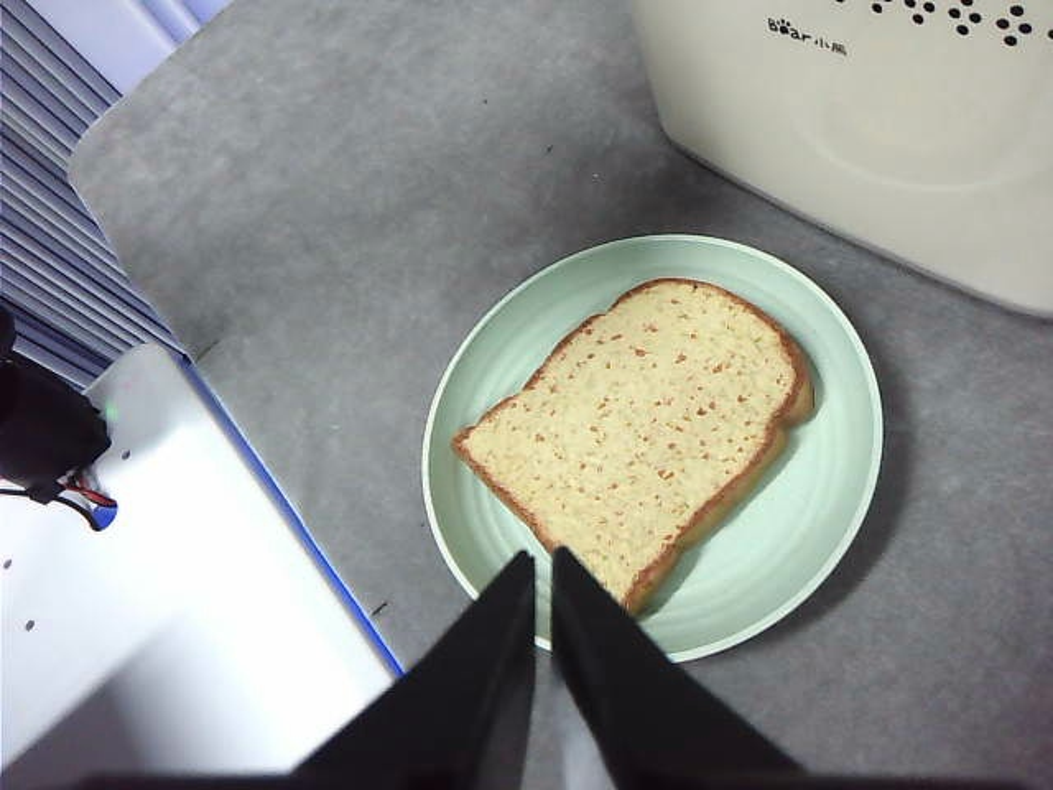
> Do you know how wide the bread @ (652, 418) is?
13.7cm.
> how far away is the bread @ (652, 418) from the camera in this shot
32.1cm.
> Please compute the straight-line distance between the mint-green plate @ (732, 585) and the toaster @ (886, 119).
18.3cm.
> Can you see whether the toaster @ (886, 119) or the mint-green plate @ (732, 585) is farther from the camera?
The mint-green plate.
